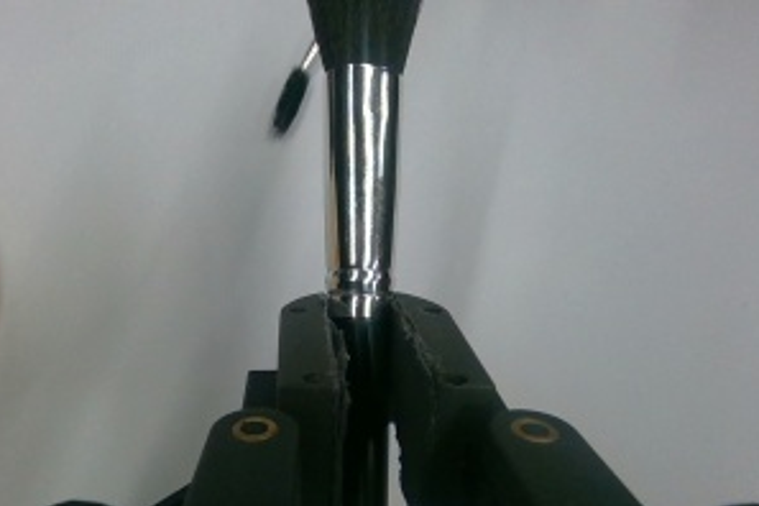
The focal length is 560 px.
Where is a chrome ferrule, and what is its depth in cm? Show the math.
Pixel: (361, 85)
Endpoints: (362, 65), (362, 318)
Apparent size = 318 - 65 = 253 px
Real size ≈ 4.3 cm
Distance = focal length × real size / apparent size = 560 × 4.3 / 253 = 9.5 cm
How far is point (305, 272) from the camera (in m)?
0.184
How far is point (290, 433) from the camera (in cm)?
7.1
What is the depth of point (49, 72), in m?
0.208
